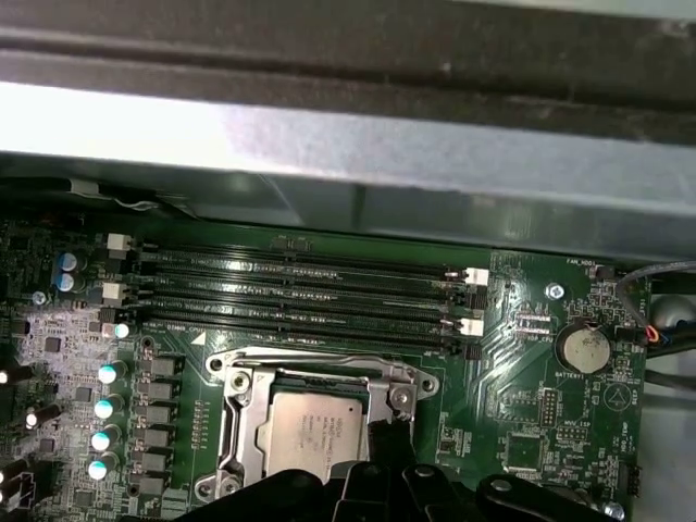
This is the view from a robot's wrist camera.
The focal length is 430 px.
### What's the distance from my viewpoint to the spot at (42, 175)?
5.5 inches

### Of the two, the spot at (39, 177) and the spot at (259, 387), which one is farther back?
the spot at (259, 387)

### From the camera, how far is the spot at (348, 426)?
7.2 inches

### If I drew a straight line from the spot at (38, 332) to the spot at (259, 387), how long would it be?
4.1 inches

